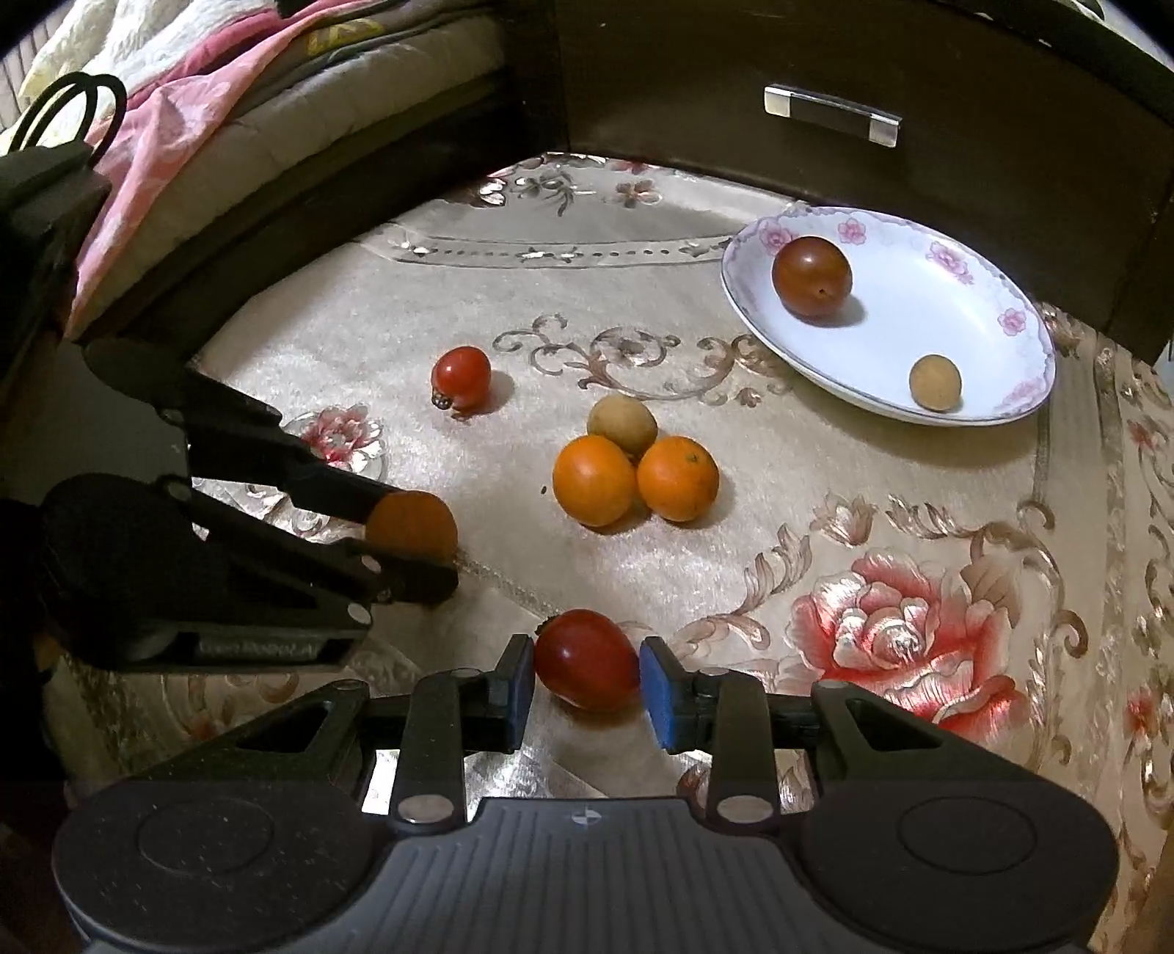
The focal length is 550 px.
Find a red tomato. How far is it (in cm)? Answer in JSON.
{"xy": [588, 661], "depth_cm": 13.4}
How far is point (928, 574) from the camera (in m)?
0.175
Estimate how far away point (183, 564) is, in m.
0.092
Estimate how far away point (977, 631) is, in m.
0.159
